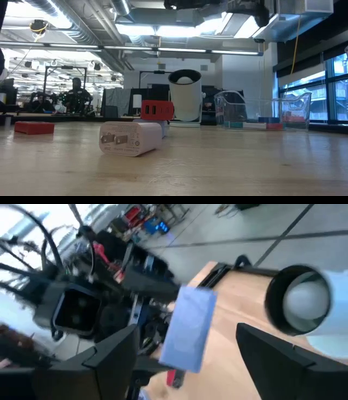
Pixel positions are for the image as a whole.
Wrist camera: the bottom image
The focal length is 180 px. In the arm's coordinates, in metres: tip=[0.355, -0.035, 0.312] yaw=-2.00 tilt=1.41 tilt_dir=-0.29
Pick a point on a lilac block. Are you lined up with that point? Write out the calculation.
Lilac block: pixel (190, 329)
Going straight down, the gripper lands at: (205, 346)
Gap right in the image ≈ -0.003 m
Gap up in the image ≈ 0.012 m
Image right, in the arm's axes = (cos(yaw), sin(yaw)) = (cos(-2.00), sin(-2.00)) = (-0.416, -0.909)
Image up, in the arm's axes = (-sin(yaw), cos(yaw)) = (0.909, -0.416)
Move = gap right × image right + gap up × image up = -0.003 × (-0.416, -0.909) + 0.012 × (0.909, -0.416) = (0.012, -0.002) m
New position = tip + move = (0.355, -0.035) + (0.012, -0.002) = (0.367, -0.037) m
Distance to move = √(0.012² + (-0.002)²) = 0.012 m
Lined up (within 0.02 m)? 0.012 < 0.02, so yes
